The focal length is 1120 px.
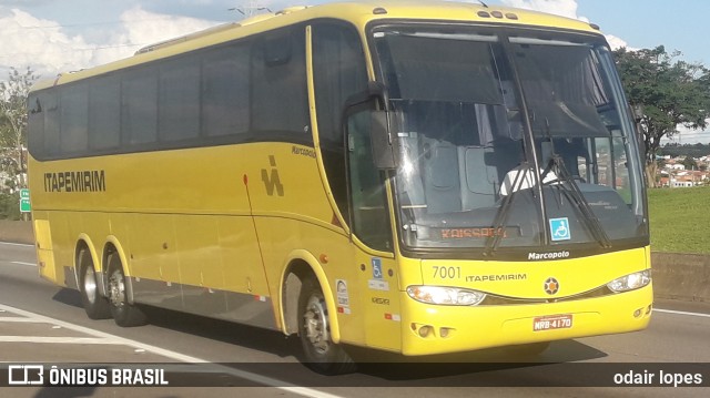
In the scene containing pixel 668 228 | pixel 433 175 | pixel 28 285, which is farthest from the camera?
pixel 668 228

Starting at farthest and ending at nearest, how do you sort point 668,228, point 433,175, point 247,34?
point 668,228
point 247,34
point 433,175

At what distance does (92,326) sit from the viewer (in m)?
16.2

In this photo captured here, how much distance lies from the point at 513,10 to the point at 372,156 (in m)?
2.39

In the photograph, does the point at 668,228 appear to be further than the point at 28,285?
Yes

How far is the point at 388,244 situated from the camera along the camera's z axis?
974cm

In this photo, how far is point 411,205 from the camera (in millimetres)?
9664

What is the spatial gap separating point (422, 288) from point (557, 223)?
4.69ft

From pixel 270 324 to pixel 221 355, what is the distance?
1.05 metres

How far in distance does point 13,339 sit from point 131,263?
7.12 ft

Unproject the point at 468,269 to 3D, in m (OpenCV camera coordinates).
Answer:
(0.97, 0.61, 9.59)

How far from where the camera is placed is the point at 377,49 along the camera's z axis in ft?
33.0

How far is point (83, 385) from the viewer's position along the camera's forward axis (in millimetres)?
10789

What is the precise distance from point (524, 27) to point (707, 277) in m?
8.71

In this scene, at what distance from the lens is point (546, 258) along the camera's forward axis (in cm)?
988

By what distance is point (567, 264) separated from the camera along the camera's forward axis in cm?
997

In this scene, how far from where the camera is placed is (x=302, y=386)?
1041 centimetres

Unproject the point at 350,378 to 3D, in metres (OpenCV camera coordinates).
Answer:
(-0.05, 1.73, 10.80)

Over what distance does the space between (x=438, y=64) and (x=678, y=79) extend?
6422 cm

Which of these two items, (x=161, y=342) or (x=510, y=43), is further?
(x=161, y=342)

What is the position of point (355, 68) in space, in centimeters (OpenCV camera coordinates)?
(1, -120, 1030)

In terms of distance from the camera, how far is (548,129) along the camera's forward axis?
33.5 feet
